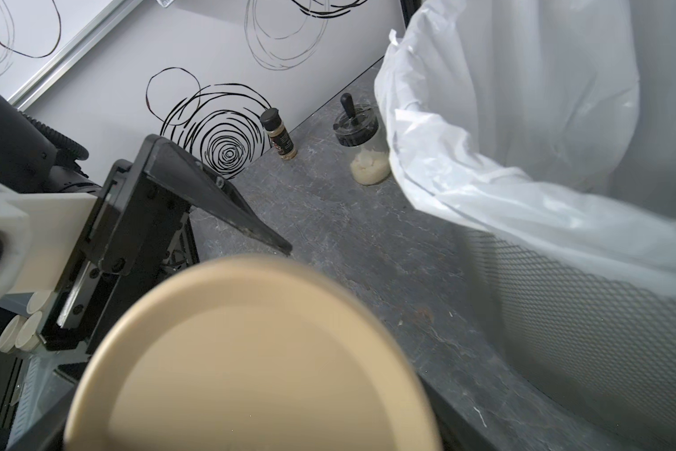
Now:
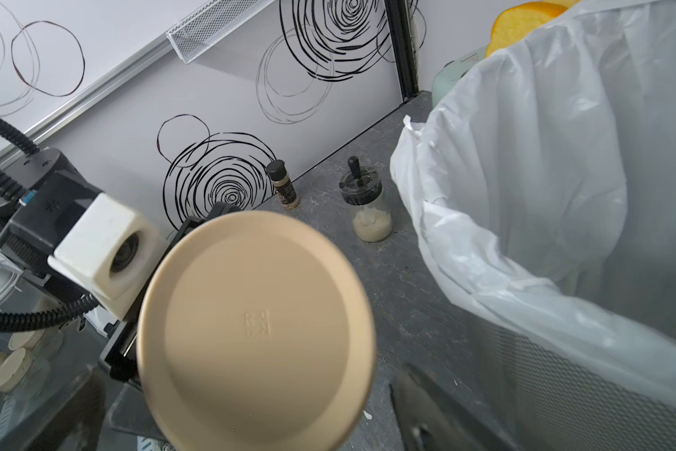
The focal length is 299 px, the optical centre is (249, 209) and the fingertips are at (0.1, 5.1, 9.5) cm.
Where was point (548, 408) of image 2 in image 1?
[531, 321]
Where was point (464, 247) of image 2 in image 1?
[432, 148]
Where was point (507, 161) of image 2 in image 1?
[504, 69]
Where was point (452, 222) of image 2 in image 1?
[422, 125]
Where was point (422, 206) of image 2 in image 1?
[395, 116]
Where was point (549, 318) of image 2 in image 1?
[514, 207]
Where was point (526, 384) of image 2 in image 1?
[511, 299]
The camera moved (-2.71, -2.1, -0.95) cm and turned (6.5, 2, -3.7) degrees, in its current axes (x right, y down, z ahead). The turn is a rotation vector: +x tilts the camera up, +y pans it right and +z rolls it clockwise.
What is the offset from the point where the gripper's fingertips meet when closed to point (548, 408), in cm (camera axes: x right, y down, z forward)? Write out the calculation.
Same point in image 1: (531, 321)
Lens distortion: small, but non-square pixels can throw off triangulation
Depth ~ 18.1 cm
Right of the camera ~ 18.2 cm
Down from the camera ~ 11.3 cm
Offset = (right, down, depth) - fingertips = (18.2, 11.3, 18.1) - (0.1, 5.1, 9.5) = (18.1, 6.2, 8.6) cm
Would the fingertips close on that exact spot? no
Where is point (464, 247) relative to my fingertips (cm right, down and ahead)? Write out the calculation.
Same point in image 1: (432, 148)
Lens distortion: small, but non-square pixels can throw off triangulation
Depth ~ 13.9 cm
Right of the camera ~ 10.0 cm
Down from the camera ~ 1.6 cm
Offset = (right, down, depth) - fingertips = (10.0, 1.6, 13.9) - (0.1, 5.1, 9.5) = (9.9, -3.5, 4.4) cm
Would the fingertips close on that exact spot? no
